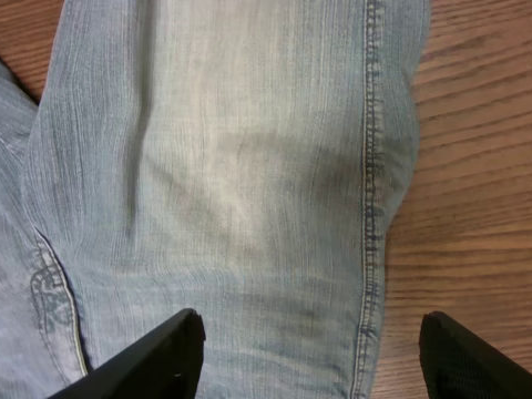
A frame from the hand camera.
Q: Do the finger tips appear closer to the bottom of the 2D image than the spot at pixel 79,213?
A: Yes.
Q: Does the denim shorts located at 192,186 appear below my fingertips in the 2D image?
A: No.
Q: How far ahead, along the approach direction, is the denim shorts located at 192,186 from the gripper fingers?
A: About 15.9 centimeters along the axis.
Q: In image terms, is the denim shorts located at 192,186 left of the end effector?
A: yes
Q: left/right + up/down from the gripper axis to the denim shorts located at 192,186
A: It's 8.3 centimeters left and 2.6 centimeters down.
